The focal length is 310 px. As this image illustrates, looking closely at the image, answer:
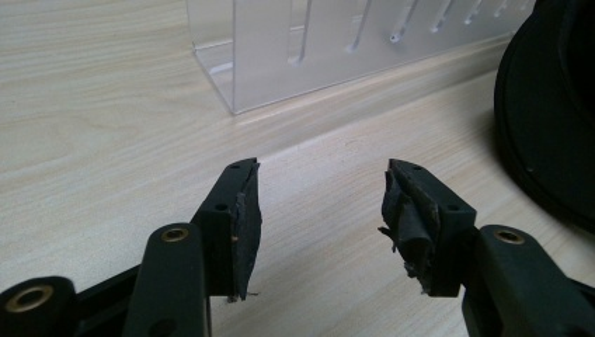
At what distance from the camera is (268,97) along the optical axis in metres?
0.18

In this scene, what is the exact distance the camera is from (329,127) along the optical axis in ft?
0.61

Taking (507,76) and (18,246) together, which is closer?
(18,246)

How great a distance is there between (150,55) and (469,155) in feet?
0.70

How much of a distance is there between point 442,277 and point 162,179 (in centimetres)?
12.7

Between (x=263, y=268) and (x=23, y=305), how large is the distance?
0.09m

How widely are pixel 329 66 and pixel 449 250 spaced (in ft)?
0.47

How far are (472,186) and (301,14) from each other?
13.8cm

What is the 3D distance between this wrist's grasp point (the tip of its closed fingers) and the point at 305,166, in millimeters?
54

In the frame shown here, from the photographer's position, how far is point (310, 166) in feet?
0.55

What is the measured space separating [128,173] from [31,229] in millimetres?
42

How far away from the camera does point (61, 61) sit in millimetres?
179

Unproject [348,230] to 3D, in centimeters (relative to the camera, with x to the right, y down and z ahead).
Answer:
(2.5, 3.1, 15.0)

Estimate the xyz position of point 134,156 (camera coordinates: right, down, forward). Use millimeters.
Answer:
(-82, -6, 152)

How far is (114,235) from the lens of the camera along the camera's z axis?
0.13 m

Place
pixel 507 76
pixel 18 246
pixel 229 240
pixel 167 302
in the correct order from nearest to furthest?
pixel 167 302 < pixel 229 240 < pixel 18 246 < pixel 507 76

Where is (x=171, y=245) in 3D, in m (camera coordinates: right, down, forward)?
(-0.027, 0.016, 0.065)

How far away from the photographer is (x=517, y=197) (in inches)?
7.14

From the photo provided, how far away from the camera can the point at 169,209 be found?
0.14 m

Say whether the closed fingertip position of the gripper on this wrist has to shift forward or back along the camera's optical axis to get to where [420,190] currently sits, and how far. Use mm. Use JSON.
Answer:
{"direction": "back", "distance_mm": 31}

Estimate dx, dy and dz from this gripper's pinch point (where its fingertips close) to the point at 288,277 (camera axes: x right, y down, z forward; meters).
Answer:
(-0.014, 0.040, 0.019)

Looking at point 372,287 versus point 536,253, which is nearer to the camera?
point 536,253

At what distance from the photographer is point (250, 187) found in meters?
0.09

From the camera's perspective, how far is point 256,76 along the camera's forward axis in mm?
163

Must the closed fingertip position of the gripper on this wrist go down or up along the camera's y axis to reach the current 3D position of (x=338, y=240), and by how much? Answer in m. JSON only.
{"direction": "down", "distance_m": 0.027}

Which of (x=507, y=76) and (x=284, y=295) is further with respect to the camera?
(x=507, y=76)

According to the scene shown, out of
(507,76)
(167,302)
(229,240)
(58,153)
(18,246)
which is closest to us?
(167,302)
